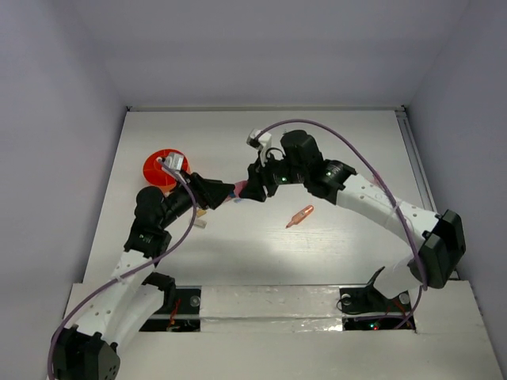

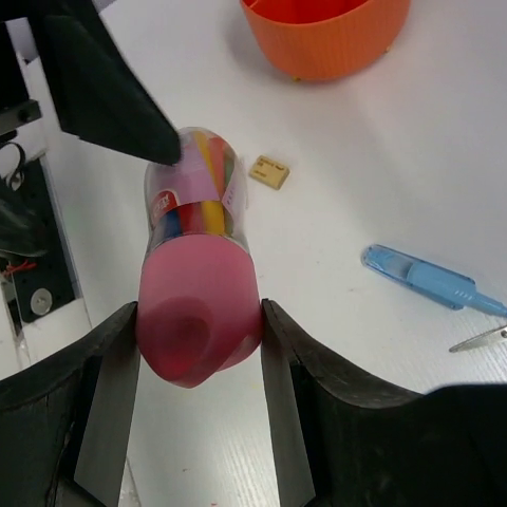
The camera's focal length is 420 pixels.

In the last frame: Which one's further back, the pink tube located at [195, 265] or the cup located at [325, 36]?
The cup
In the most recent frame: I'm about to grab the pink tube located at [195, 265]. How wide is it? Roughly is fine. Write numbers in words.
Four centimetres
